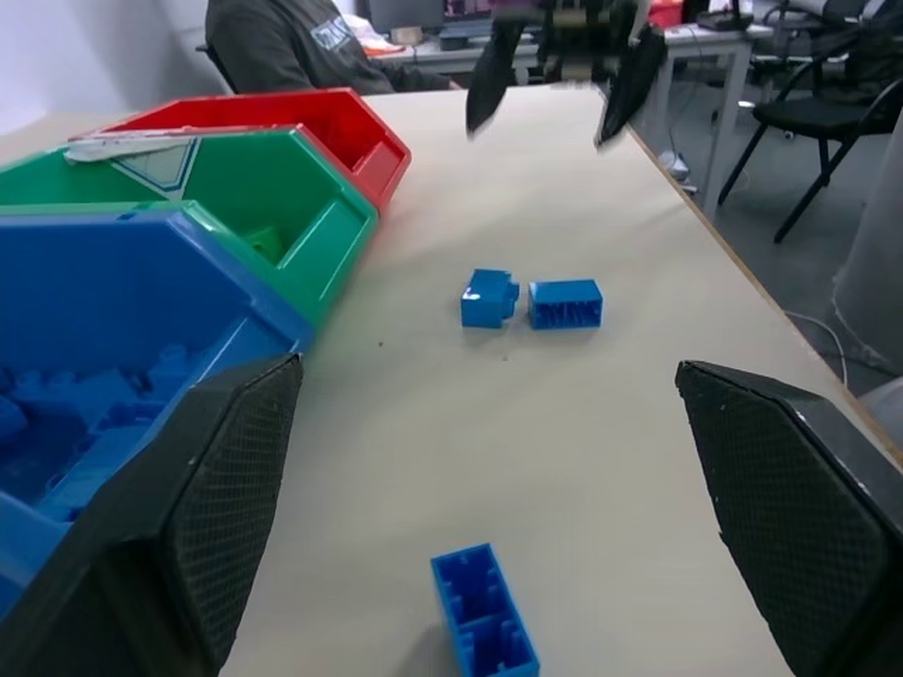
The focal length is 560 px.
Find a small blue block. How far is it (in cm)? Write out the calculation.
Location: (490, 295)
Endpoints: (462, 299), (517, 299)
Size in the image = 517 - 462 = 55 px
True size ~ 2.9 cm
Distance = focal length * true size / size in the image = 560 * 2.9 / 55 = 29.5 cm
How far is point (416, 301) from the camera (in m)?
0.303
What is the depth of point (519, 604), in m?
0.154
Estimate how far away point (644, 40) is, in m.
0.305
